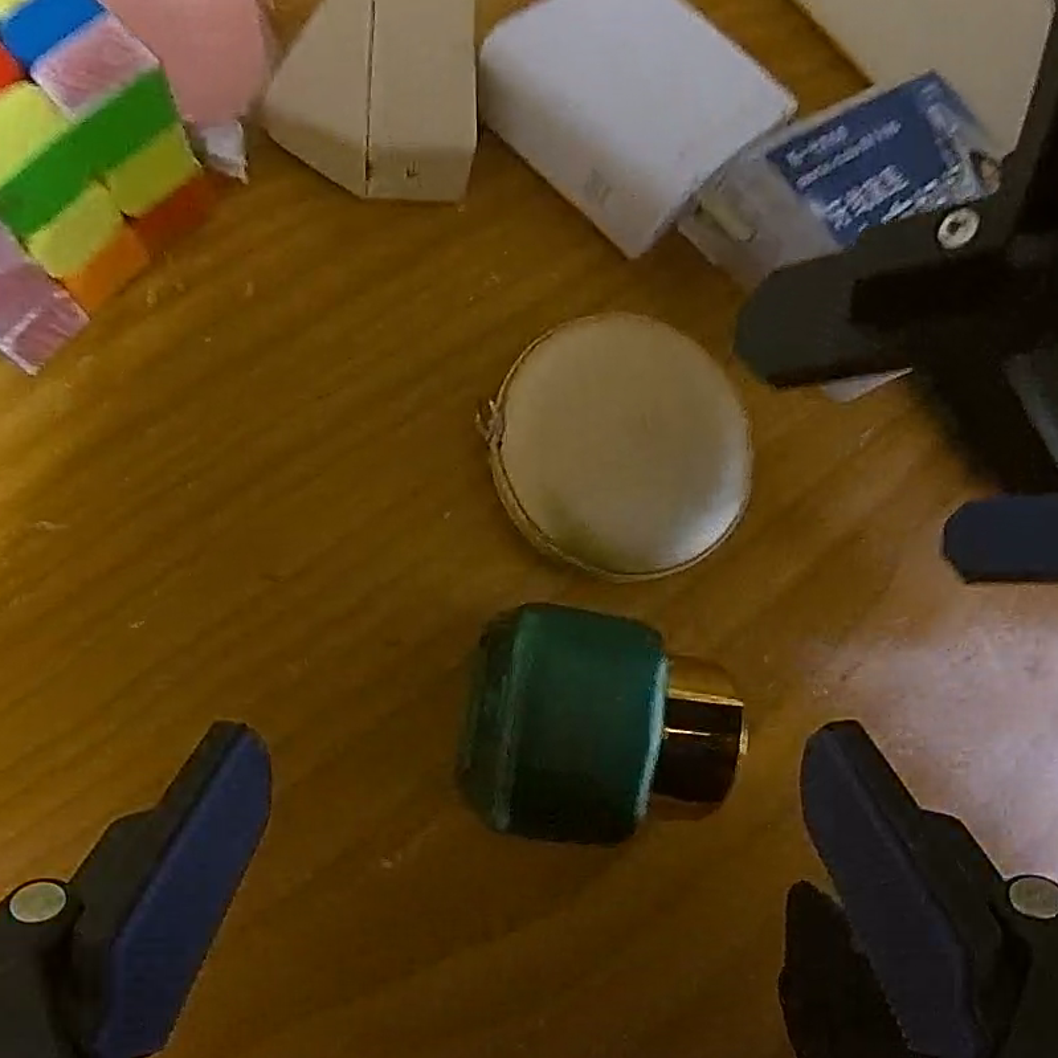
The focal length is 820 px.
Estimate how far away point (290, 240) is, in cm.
16.2
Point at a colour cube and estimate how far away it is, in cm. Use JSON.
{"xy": [17, 130], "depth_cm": 10.0}
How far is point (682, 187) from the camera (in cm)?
15.1
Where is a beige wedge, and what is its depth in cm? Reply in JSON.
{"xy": [388, 77], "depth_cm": 14.8}
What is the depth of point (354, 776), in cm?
14.8
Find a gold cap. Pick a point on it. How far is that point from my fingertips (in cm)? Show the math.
Where the fingertips would meet: pixel (526, 729), depth ≈ 13.1 cm
Gold cap: pixel (703, 736), depth ≈ 12.9 cm
Ahead = object depth - fingertip depth = 12.9 - 13.1 = -0.2 cm
Right of the fingertips ≈ 2.9 cm
Down from the fingertips ≈ 0.1 cm
Total distance = sqrt(ahead^2 + right^2 + down^2) = sqrt((-0.2)^2 + 2.9^2 + 0.1^2) = 2.9 cm
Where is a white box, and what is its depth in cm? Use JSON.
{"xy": [633, 103], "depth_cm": 15.2}
